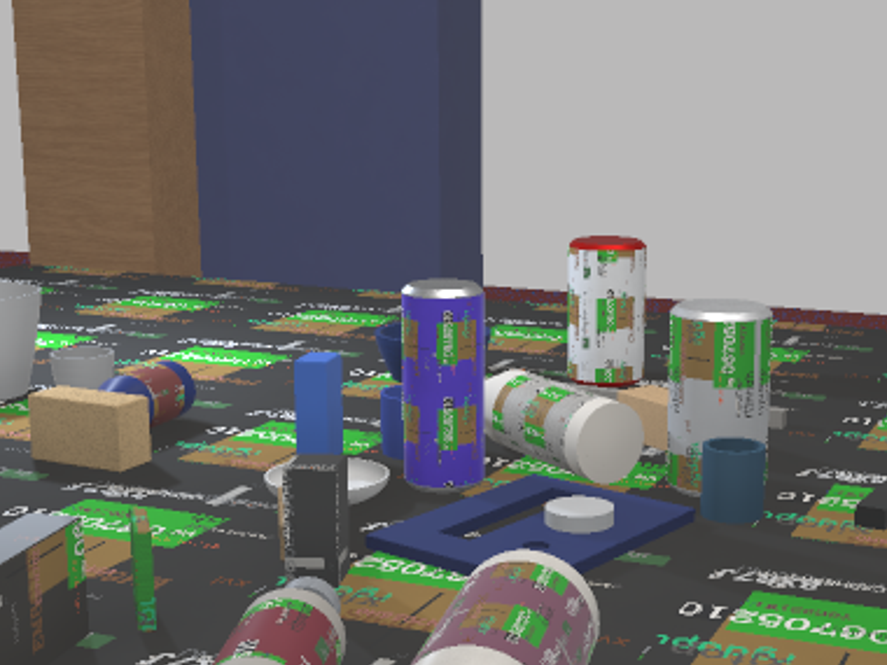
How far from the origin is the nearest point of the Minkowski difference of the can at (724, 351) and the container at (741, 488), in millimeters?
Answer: roughly 8mm
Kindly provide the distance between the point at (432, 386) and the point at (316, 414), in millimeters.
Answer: roughly 117mm
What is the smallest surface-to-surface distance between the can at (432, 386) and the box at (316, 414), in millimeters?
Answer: roughly 67mm
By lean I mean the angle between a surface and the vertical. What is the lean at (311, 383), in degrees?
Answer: roughly 0 degrees
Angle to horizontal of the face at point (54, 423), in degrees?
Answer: roughly 90 degrees
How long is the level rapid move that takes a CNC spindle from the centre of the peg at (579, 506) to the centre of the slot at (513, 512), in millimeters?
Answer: roughly 44mm
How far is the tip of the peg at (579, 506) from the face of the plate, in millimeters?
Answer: roughly 10mm
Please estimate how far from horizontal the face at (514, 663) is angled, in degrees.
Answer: roughly 31 degrees
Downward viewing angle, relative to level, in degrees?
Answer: roughly 11 degrees
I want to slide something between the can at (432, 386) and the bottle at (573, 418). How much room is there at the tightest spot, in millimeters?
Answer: roughly 37mm
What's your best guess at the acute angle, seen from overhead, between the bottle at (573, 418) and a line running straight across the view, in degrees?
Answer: roughly 59 degrees
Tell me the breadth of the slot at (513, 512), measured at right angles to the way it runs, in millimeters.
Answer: roughly 25mm
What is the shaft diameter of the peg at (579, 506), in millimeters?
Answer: roughly 41mm
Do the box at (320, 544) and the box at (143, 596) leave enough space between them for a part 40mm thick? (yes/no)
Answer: yes
